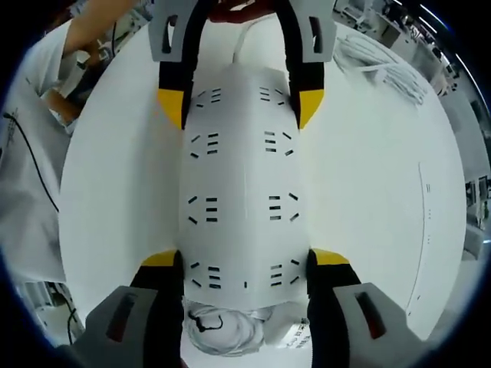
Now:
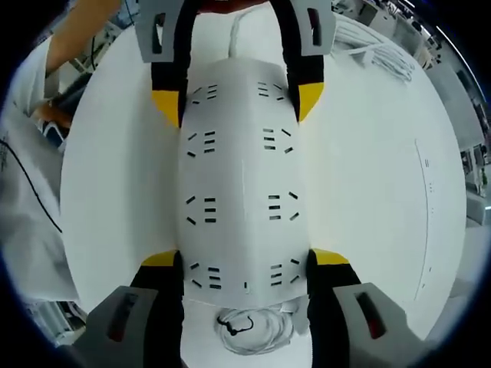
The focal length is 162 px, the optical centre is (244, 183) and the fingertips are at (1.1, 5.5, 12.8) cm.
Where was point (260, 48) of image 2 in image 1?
[265, 56]
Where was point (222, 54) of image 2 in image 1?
[228, 60]
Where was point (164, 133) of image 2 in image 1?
[168, 134]
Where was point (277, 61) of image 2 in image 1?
[280, 68]
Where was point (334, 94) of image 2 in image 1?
[339, 106]
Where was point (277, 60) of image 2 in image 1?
[280, 67]
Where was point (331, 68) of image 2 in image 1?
[340, 82]
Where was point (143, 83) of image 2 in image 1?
[152, 81]
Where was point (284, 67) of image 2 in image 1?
[286, 74]
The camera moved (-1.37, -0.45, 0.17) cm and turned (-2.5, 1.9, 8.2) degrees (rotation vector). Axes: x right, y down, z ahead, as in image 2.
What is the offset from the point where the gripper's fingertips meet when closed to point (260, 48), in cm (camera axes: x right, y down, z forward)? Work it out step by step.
Match in image 1: (265, 56)
Lens distortion: too large to triangulate
Estimated depth ≈ 15.7 cm
Right of the camera ≈ 2.0 cm
Down from the camera ≈ -17.7 cm
From the fingertips = (right, down, depth) - fingertips = (2.0, -17.7, 15.7) - (1.1, 5.5, 12.8) = (0.9, -23.2, 2.9) cm
If I closed now, would that point be between the fingertips? no
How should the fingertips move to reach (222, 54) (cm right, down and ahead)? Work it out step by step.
Match in image 1: (228, 60)
Lens distortion: too large to triangulate
Estimated depth ≈ 15.4 cm
Right of the camera ≈ -2.8 cm
Down from the camera ≈ -16.1 cm
From the fingertips = (right, down, depth) - fingertips = (-2.8, -16.1, 15.4) - (1.1, 5.5, 12.8) = (-3.9, -21.6, 2.6) cm
If I closed now, would that point be between the fingertips? no
